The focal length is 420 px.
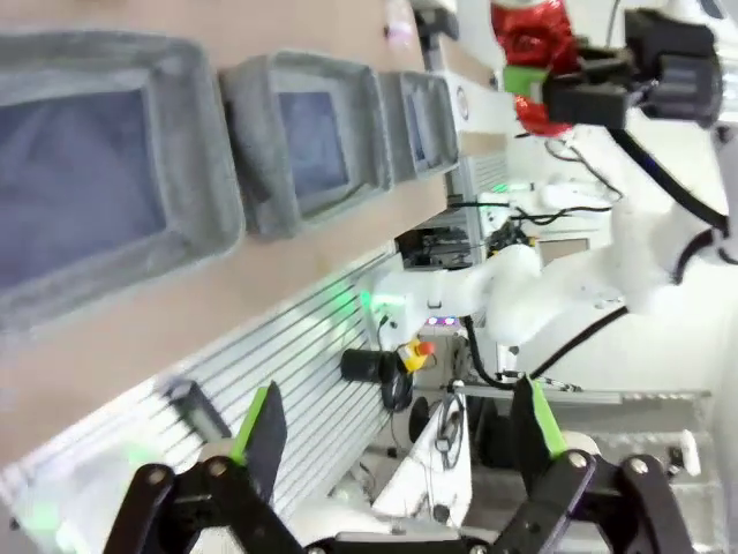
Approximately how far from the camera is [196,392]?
0.549 meters

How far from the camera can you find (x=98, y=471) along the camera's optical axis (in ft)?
1.334

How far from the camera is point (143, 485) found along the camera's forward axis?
0.084 meters

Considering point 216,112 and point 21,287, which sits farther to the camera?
point 216,112

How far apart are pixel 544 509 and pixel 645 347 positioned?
4128mm

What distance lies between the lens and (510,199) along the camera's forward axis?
194.7 cm

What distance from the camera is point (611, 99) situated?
0.719ft

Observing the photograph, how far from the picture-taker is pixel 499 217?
2047 millimetres

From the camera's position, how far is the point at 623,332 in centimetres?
338.0

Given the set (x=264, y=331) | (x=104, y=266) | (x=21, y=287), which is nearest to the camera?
(x=21, y=287)

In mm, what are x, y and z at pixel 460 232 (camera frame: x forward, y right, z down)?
(2338, 493, -287)

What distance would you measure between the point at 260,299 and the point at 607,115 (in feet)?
1.433

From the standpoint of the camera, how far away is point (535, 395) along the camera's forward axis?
0.401ft

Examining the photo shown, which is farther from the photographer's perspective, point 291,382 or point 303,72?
point 291,382

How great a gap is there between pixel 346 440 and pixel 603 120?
2.910 ft

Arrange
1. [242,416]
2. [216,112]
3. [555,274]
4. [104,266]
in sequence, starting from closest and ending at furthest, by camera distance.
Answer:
[104,266], [216,112], [242,416], [555,274]

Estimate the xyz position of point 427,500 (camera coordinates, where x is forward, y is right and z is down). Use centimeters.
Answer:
(108.3, 15.3, 62.1)

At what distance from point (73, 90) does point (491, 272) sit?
0.856 metres

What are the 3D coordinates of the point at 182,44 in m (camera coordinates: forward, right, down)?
(0.319, -0.179, -0.223)

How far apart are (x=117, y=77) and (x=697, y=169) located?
379.1cm

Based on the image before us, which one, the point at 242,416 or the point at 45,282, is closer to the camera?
the point at 45,282

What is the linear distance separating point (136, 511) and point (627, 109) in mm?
310

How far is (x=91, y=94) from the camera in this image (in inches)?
11.82
